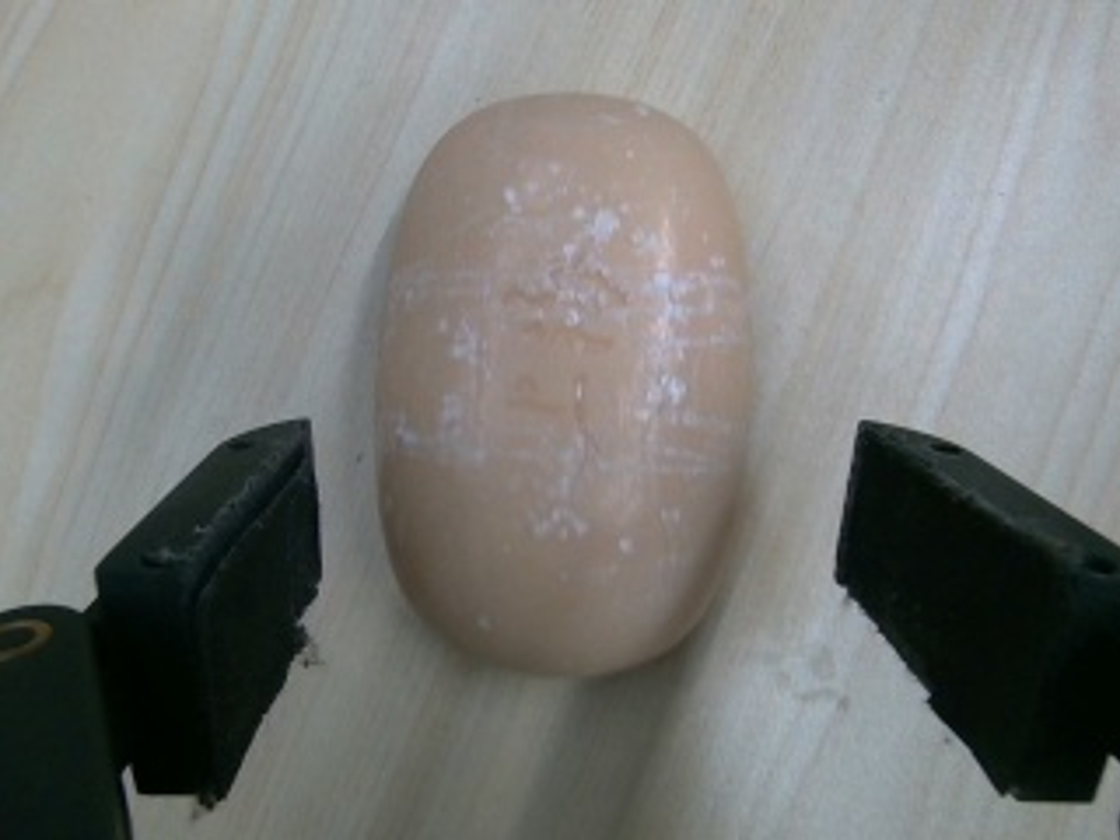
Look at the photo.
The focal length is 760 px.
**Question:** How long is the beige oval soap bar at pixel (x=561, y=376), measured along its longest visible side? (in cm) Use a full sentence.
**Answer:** End to end, the beige oval soap bar at pixel (x=561, y=376) spans about 8.9 cm.

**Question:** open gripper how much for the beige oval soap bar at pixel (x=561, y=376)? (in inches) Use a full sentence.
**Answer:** To grasp the beige oval soap bar at pixel (x=561, y=376), the gripper must open about 2.2 in.

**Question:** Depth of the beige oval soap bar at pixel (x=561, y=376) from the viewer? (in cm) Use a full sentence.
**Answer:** The beige oval soap bar at pixel (x=561, y=376) sits 10.9 cm from the camera.

